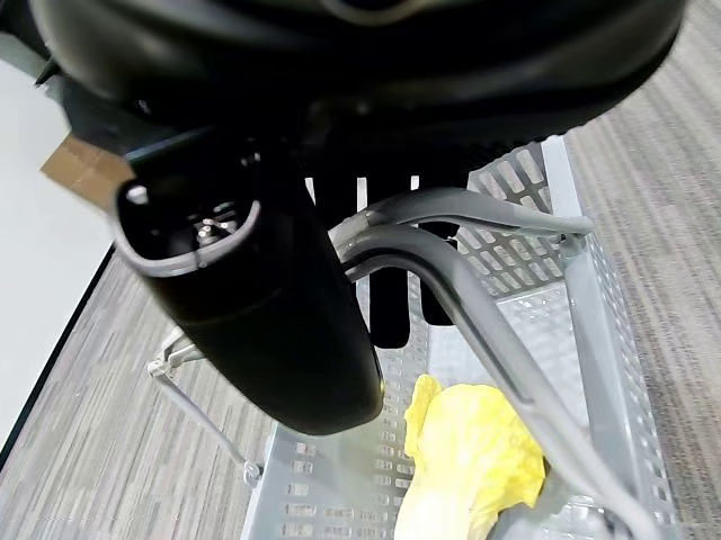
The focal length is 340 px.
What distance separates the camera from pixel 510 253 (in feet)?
1.117

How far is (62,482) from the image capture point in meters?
1.477

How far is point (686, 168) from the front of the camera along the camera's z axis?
1.956 feet

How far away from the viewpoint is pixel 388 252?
0.286 feet

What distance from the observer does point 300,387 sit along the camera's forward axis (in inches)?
2.78

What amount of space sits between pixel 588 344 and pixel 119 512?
1.514 metres

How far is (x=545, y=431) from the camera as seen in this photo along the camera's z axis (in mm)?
111

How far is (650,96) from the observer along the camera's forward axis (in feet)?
2.306

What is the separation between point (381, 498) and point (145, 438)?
130.5 cm

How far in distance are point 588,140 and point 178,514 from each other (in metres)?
1.416

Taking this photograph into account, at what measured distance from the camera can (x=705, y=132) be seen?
0.603 meters

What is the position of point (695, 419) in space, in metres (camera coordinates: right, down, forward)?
(0.448, 0.184, 0.444)

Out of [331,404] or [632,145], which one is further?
[632,145]

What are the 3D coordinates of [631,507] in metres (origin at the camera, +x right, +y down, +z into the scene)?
(0.109, 0.091, 0.133)

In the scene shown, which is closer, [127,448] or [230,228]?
[230,228]

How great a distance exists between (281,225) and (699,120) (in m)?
0.908

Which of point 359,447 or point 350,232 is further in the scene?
point 359,447
